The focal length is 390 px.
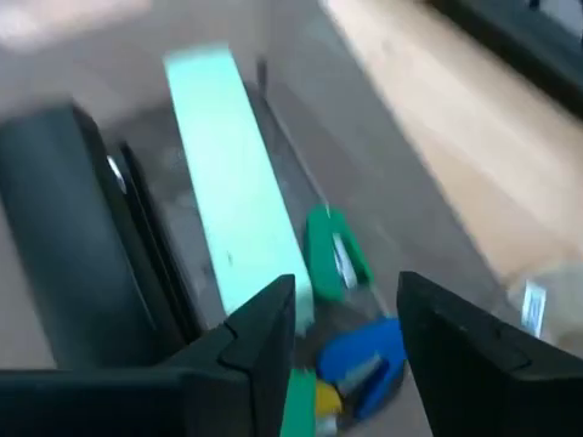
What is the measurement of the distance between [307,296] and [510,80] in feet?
0.584

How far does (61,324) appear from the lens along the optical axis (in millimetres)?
117

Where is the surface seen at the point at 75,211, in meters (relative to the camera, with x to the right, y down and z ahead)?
(-0.066, -0.002, 0.124)

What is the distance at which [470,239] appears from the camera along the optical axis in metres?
0.186

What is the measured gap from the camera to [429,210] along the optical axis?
190 millimetres

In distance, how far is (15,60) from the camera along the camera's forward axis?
0.204 meters

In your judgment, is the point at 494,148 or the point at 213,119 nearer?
the point at 213,119

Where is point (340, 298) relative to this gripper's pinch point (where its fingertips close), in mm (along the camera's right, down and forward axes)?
(6, 15, 60)

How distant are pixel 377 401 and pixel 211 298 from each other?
0.265 feet

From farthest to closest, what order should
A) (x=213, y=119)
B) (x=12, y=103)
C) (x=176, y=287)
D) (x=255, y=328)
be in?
(x=12, y=103)
(x=176, y=287)
(x=213, y=119)
(x=255, y=328)

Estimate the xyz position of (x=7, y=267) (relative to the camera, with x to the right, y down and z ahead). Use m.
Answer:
(-0.123, 0.021, 0.175)

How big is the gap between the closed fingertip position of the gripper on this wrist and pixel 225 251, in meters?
0.040

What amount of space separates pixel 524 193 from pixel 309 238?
114 millimetres

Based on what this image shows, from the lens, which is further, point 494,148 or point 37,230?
point 494,148

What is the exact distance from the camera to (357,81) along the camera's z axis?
20.8 cm

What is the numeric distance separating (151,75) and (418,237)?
15.7cm

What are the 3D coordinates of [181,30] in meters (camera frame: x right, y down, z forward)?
(-0.058, -0.100, 0.213)

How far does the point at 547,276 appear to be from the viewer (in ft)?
0.553

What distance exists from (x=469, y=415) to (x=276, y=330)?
3.7 cm

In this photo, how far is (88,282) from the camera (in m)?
0.119

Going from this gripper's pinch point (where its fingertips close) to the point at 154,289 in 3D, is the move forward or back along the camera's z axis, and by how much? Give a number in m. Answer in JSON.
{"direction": "forward", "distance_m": 0.021}

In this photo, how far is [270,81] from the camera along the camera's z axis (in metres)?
0.206

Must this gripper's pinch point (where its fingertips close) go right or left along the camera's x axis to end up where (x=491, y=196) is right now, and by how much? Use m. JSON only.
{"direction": "right", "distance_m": 0.085}

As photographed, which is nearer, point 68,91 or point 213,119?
point 213,119

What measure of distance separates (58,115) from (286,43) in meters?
0.126

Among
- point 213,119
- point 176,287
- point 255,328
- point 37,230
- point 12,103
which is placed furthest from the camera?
point 12,103

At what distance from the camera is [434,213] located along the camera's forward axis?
0.190 metres
